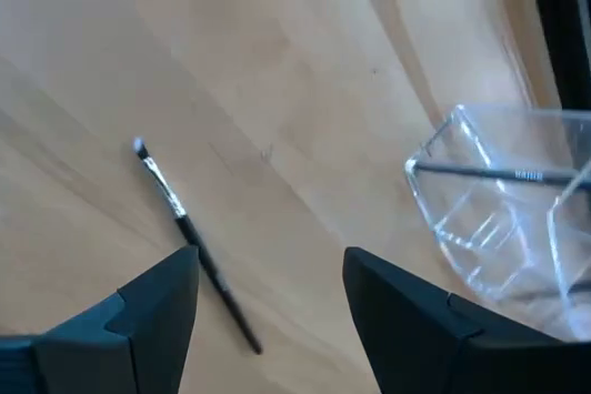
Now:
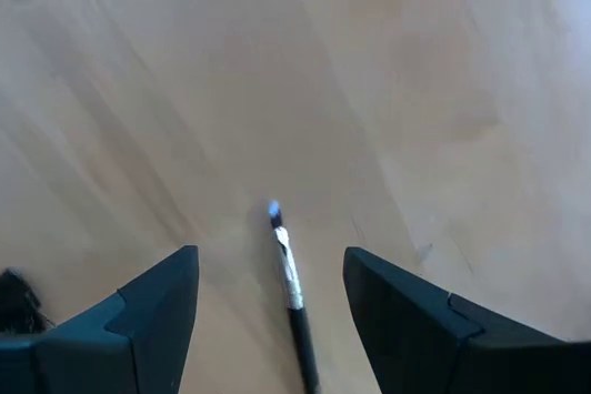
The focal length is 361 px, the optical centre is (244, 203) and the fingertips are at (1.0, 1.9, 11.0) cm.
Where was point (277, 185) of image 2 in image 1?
[137, 127]
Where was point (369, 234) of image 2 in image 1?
[221, 148]
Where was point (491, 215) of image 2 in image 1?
[308, 113]
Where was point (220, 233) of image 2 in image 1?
[102, 173]
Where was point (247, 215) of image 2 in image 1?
[119, 154]
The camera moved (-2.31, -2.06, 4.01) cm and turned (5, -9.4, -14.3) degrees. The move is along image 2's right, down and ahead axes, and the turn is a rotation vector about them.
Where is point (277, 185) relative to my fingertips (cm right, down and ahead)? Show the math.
Same point in image 1: (137, 127)
Lens distortion: small
With the camera's turn undone = (137, 127) rotated by (-5, 9.4, 14.3) degrees = (217, 145)
Shift in x = 217 − 277 = -60 px
Pixels from centre = 217 − 244 = -27 px
Depth = (focal length × move right − pixels from centre × move ahead) ÷ shift = (361 × (-2.31) − (-27) × 4.01) ÷ (-60) = (-833.91 − (-108.27)) ÷ (-60) = -725.64 ÷ (-60) = 12.1 cm
Right of the camera = (x − centre x) × depth ÷ focal length = (277 − 244) × 12.1 ÷ 361 = 1.1 cm
Down from the camera = (y − centre y) × depth ÷ focal length = (185 − 203) × 12.1 ÷ 361 = -0.6 cm
From the fingertips = (right, down, depth) − fingertips = (1.1, -0.6, 12.1) − (1.0, 1.9, 11.0) = (0.1, -2.5, 1.1) cm
Between the fingers? no
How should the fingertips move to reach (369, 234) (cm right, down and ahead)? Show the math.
Same point in image 1: (221, 148)
Lens distortion: small
With the camera's turn undone = (221, 148) rotated by (-5, 9.4, 14.3) degrees = (290, 183)
Shift in x = 290 − 369 = -79 px
Pixels from centre = 290 − 244 = 46 px
Depth = (focal length × move right − pixels from centre × move ahead) ÷ shift = (361 × (-2.31) − 46 × 4.01) ÷ (-79) = (-833.91 − 184.46) ÷ (-79) = -1018.37 ÷ (-79) = 12.9 cm
Right of the camera = (x − centre x) × depth ÷ focal length = (369 − 244) × 12.9 ÷ 361 = 4.5 cm
Down from the camera = (y − centre y) × depth ÷ focal length = (234 − 203) × 12.9 ÷ 361 = 1.1 cm
From the fingertips = (right, down, depth) − fingertips = (4.5, 1.1, 12.9) − (1.0, 1.9, 11.0) = (3.5, -0.8, 1.9) cm
Between the fingers? no
